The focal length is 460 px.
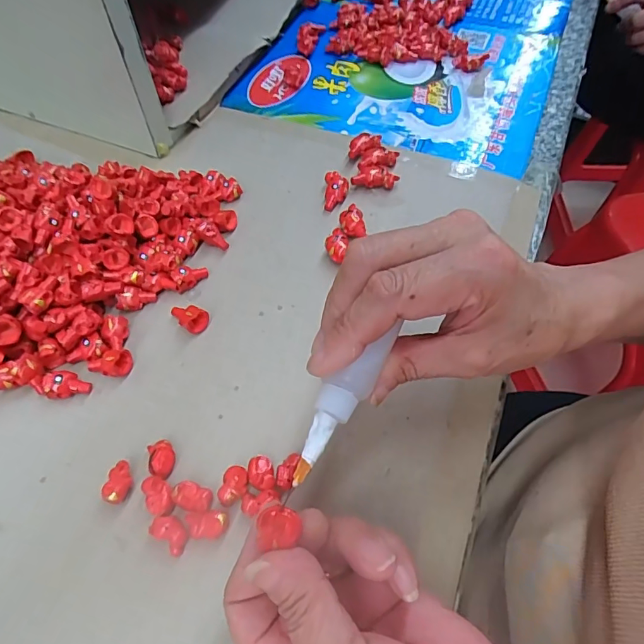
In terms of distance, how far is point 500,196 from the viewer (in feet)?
1.251

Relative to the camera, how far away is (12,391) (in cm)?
28.6

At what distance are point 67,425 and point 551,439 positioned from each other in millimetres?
330

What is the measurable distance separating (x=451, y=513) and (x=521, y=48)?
1.629ft

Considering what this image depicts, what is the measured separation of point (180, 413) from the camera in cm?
27.6

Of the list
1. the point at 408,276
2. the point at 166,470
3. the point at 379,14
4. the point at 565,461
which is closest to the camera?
the point at 408,276

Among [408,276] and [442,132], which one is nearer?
[408,276]

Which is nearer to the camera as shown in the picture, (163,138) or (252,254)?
(252,254)

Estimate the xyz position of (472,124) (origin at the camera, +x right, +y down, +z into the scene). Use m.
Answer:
(0.141, -0.186, 0.430)

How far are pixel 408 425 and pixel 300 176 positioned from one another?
0.231 meters

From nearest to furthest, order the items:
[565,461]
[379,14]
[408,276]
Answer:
1. [408,276]
2. [565,461]
3. [379,14]

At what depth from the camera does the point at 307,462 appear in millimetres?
187

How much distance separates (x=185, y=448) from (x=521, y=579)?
0.663 ft

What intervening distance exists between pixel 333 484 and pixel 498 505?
0.467ft

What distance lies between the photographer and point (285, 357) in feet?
0.965

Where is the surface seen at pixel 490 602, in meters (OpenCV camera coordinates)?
(0.102, 0.168, 0.276)

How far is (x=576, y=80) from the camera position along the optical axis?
1.578ft

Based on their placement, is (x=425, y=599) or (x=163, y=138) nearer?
(x=425, y=599)

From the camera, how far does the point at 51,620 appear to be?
220 mm

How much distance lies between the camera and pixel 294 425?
26.8cm

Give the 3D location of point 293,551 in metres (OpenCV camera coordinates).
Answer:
(-0.011, 0.088, 0.175)

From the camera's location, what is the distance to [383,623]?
191 millimetres

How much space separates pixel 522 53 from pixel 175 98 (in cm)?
37.1
